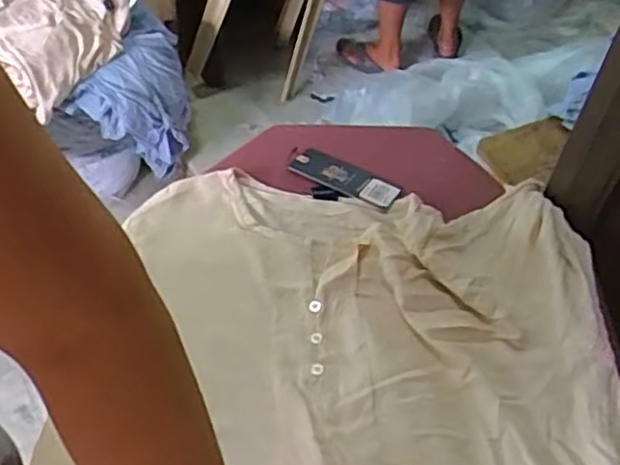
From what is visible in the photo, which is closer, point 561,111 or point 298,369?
point 298,369

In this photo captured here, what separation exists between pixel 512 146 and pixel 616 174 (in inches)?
26.69

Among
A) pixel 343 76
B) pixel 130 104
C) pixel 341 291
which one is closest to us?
pixel 341 291

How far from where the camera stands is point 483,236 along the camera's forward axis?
2.187 ft

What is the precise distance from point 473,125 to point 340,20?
84.2 centimetres

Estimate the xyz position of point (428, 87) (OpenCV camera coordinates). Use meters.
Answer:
(0.269, -0.329, 1.563)

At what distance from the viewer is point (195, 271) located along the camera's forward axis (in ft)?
2.079

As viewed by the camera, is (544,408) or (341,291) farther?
(341,291)

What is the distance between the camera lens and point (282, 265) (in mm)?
645

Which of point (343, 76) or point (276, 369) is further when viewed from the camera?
point (343, 76)

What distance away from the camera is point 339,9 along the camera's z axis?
2.231 m

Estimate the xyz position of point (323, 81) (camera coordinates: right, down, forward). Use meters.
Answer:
(0.041, -0.463, 2.107)

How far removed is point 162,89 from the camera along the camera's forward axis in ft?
5.295

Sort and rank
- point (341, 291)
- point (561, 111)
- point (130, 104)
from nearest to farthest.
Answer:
point (341, 291) < point (561, 111) < point (130, 104)

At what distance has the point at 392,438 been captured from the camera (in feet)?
1.719

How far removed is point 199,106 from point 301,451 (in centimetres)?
159.3

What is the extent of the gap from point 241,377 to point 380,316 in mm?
132

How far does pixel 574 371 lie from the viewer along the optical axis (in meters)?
0.564

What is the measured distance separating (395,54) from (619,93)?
1.790 metres

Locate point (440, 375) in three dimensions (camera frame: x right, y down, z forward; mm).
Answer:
(107, 118, 564)

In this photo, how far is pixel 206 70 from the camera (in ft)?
7.695

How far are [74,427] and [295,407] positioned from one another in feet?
0.802

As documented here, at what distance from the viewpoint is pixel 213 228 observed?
68.0 centimetres
